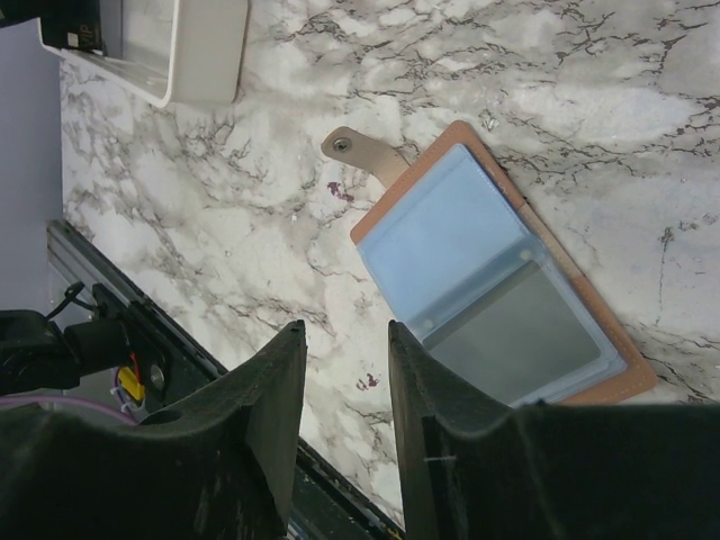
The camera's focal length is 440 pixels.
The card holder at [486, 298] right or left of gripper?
right
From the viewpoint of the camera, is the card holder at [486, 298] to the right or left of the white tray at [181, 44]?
right
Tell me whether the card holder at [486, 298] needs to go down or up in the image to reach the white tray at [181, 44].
up
